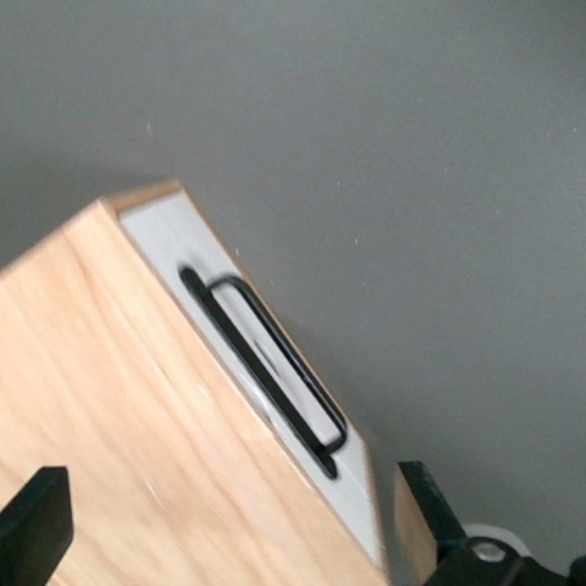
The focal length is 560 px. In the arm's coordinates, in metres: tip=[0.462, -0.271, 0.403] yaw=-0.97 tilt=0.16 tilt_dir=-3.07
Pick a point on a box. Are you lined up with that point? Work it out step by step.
Box: at (94, 457)
Spot straight below the gripper: (293, 259)
Offset right in the image ≈ -0.135 m
Offset up in the image ≈ -0.105 m
Image right, in the arm's axes = (cos(yaw), sin(yaw)) = (cos(-0.97), sin(-0.97)) = (0.565, -0.825)
Image up, in the arm's axes = (-sin(yaw), cos(yaw)) = (0.825, 0.565)
Move = offset right × image right + offset up × image up = -0.135 × (0.565, -0.825) + (-0.105) × (0.825, 0.565) = (-0.163, 0.052) m
New position = tip + move = (0.462, -0.271) + (-0.163, 0.052) = (0.299, -0.219) m
Length of the move = √((-0.163)² + 0.052²) = 0.171 m
Lined up (within 0.02 m)? 0.171 ≥ 0.02, so no
